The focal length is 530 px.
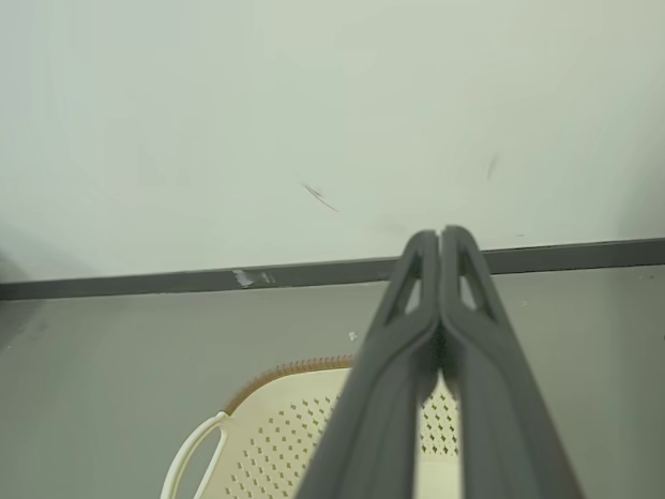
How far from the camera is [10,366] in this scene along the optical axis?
1.03 metres

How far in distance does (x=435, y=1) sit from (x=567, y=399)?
0.46 meters

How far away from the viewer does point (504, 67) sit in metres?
0.55

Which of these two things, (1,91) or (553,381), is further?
(1,91)

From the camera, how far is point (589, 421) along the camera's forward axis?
0.55 meters

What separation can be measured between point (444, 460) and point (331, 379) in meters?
0.15

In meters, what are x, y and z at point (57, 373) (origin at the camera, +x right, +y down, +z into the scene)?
(-0.452, 0.206, 0.962)

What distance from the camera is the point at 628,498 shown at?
478 millimetres

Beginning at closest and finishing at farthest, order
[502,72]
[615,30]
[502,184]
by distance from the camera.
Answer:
[615,30], [502,72], [502,184]

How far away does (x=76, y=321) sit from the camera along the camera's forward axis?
1.06 metres

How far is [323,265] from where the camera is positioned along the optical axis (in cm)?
85.8

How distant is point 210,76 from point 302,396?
0.41 meters

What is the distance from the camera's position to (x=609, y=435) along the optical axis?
52.8 cm

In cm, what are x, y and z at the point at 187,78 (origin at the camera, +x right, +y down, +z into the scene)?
(-18.1, -21.7, 70.1)

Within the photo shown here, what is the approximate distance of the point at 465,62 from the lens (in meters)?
0.56

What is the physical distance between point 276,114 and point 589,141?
38.7cm

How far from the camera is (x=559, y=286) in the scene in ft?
2.28

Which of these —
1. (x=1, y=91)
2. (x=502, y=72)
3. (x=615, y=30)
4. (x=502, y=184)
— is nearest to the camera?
(x=615, y=30)

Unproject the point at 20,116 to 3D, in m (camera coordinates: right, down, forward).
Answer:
(-0.457, -0.198, 0.844)

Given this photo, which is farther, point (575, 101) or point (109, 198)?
point (109, 198)

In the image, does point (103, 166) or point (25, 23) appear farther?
point (103, 166)

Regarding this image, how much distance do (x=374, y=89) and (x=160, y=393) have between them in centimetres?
54.0

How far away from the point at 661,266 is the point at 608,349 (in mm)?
154
